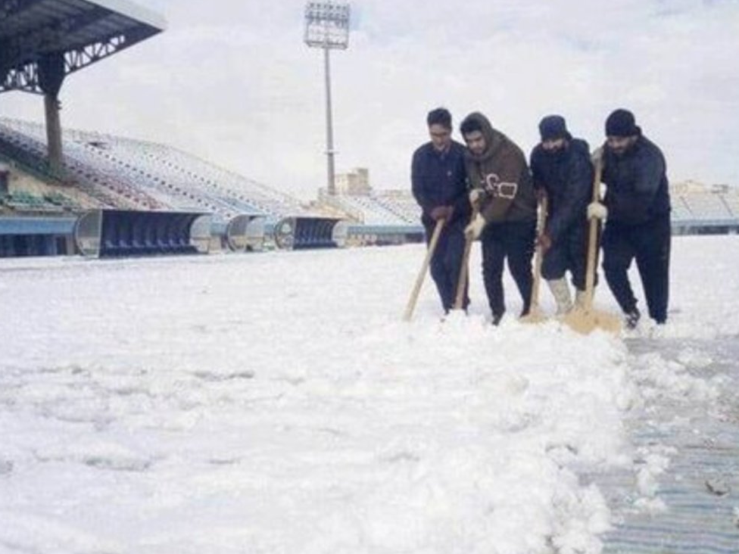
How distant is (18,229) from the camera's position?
24643 mm

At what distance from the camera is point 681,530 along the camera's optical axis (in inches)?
75.3

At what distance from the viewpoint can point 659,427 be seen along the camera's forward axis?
2.80m

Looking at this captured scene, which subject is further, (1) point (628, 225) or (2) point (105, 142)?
(2) point (105, 142)

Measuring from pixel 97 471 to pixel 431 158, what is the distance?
418 centimetres

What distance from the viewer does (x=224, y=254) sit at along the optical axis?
81.2ft

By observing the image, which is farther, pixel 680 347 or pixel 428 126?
pixel 428 126

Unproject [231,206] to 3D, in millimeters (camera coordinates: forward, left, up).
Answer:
(39541, 6814, 3501)

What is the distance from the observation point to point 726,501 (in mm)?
2090

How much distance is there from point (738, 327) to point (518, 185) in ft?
5.85

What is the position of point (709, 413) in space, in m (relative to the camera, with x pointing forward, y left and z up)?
(3.00, -1.31, -0.53)

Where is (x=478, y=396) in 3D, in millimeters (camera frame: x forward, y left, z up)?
(3341, -460, -504)

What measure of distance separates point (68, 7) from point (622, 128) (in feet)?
95.1

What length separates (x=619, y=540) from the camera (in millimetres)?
1875

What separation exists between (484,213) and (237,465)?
3632 mm

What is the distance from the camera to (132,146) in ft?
162

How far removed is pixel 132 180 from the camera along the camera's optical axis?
38.0 metres

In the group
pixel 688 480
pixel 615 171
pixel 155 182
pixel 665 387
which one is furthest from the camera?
pixel 155 182

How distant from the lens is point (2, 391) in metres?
3.81

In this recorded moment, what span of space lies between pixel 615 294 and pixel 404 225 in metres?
44.5

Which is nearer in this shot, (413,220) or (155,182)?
(155,182)

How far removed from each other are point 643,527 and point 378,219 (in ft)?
166

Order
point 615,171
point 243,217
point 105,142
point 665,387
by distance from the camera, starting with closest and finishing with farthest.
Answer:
point 665,387 → point 615,171 → point 243,217 → point 105,142
